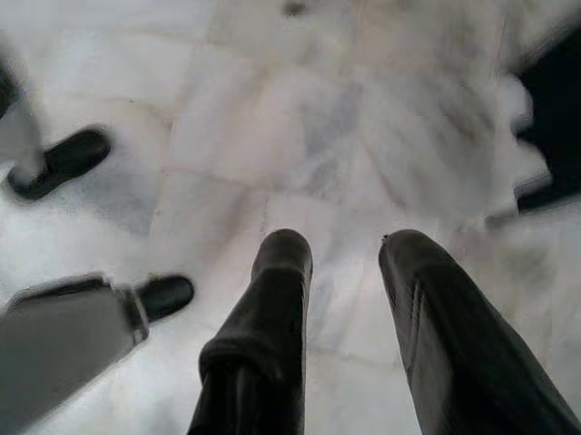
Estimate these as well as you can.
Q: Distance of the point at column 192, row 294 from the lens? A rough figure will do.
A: 668 mm
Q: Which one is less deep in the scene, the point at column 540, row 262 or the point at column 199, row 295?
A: the point at column 199, row 295
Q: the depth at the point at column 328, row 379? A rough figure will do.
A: 693 mm
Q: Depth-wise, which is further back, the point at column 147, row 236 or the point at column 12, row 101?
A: the point at column 147, row 236
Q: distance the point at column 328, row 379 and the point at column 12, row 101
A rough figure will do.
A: 641 mm
